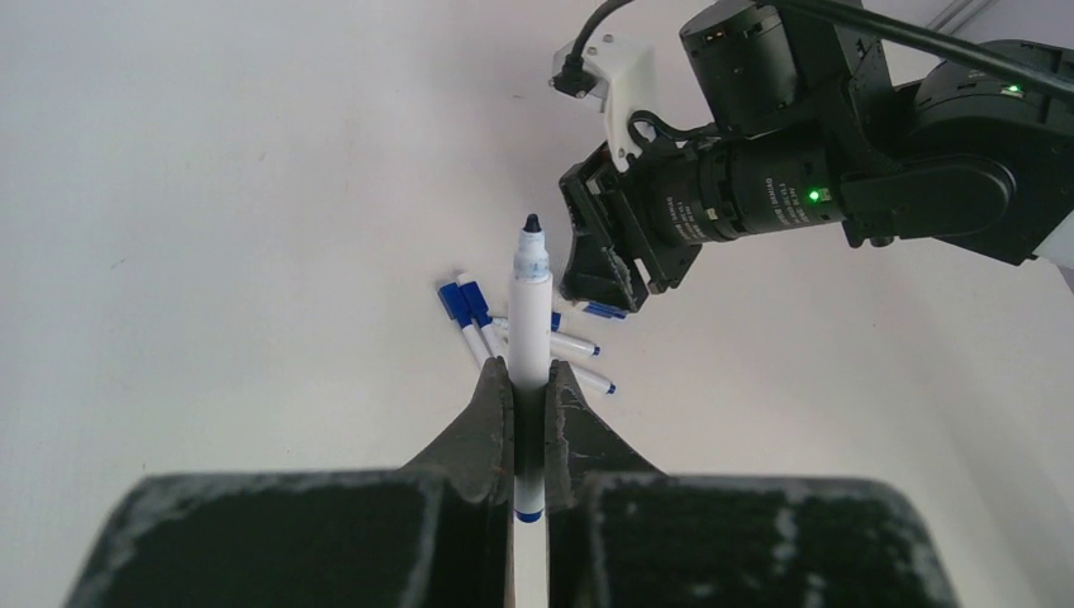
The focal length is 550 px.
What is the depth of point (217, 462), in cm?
30.9
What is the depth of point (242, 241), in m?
0.36
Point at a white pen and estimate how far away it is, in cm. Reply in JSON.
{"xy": [531, 278], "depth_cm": 10.6}
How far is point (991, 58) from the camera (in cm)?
20.5
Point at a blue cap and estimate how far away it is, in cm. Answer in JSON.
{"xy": [448, 291], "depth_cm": 38.3}
